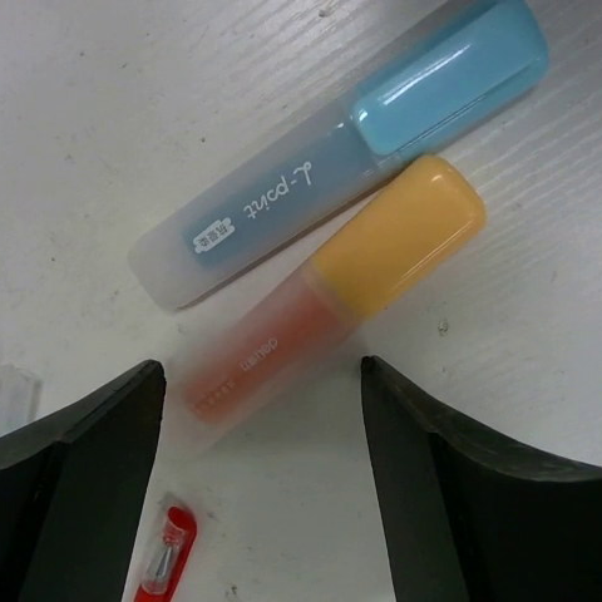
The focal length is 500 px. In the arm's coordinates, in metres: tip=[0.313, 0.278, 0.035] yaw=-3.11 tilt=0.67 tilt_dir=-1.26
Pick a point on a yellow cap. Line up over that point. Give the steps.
Yellow cap: at (429, 212)
Where the gripper would land: (262, 368)
Error right in the picture ≈ 0.044 m
Error up in the picture ≈ 0.047 m
Picture right, in the arm's axes = (cos(yaw), sin(yaw)) = (cos(-3.11), sin(-3.11)) = (-1.000, -0.032)
Picture up, in the arm's axes = (-sin(yaw), cos(yaw)) = (0.032, -1.000)
Move = error right × picture right + error up × picture up = 0.044 × (-1.000, -0.032) + 0.047 × (0.032, -1.000) = (-0.042, -0.048) m
New position = tip + move = (0.313, 0.278) + (-0.042, -0.048) = (0.271, 0.230) m
Length of the move = √((-0.042)² + (-0.048)²) = 0.064 m
Lined up already (within 0.02 m)? 0.064 ≥ 0.02, so no
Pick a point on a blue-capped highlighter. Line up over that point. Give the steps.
Blue-capped highlighter: at (454, 78)
Where the gripper would land: (262, 368)
Error right in the picture ≈ 0.048 m
Error up in the picture ≈ 0.077 m
Picture right, in the arm's axes = (cos(yaw), sin(yaw)) = (cos(-3.11), sin(-3.11)) = (-1.000, -0.032)
Picture up, in the arm's axes = (-sin(yaw), cos(yaw)) = (0.032, -1.000)
Move = error right × picture right + error up × picture up = 0.048 × (-1.000, -0.032) + 0.077 × (0.032, -1.000) = (-0.046, -0.079) m
New position = tip + move = (0.313, 0.278) + (-0.046, -0.079) = (0.267, 0.199) m
Length of the move = √((-0.046)² + (-0.079)²) = 0.091 m
Lined up already (within 0.02 m)? 0.091 ≥ 0.02, so no
